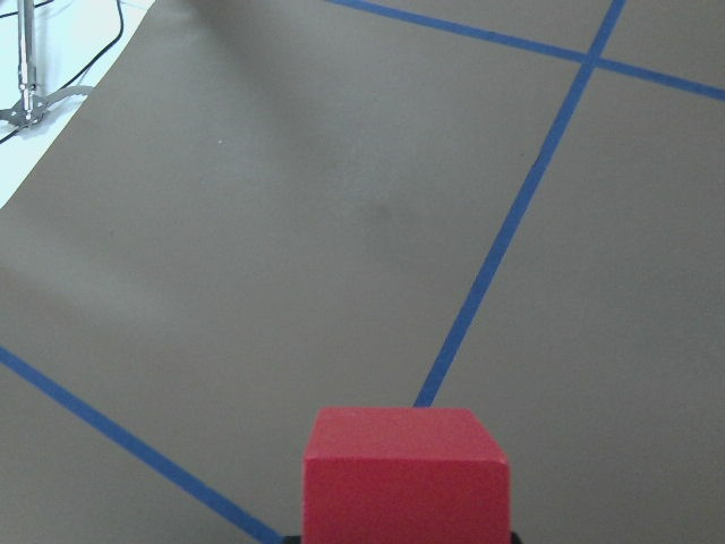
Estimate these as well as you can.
**What distance separates the surface at (381, 19) from the camera in cm? Tell me briefly.**
The surface at (381, 19) sits about 45.2 cm away.

**How distant is the surface at (580, 348) from the surface at (526, 75) in cm? Tell me briefly.**
Somewhere around 21.4 cm.

**how far away is the surface at (723, 175) from the camera in this shot
Use cm. Tell me briefly.**
The camera is 34.8 cm from the surface at (723, 175).

**The surface at (207, 246) — depth in cm? Tell me briefly.**
Roughly 40.3 cm.

**Need the closer of the surface at (580, 348) and the surface at (526, 75) to the camera. Tell me briefly.**
Should be the surface at (580, 348).

**Identify the one closer to the camera: the surface at (557, 49) or the surface at (687, 371). Tell me briefly.**
The surface at (687, 371), it seems.

**In three-dimensional space, how far apart are the surface at (381, 19) and the surface at (557, 49) in cm? Tell me briefly.**
approx 15.0 cm

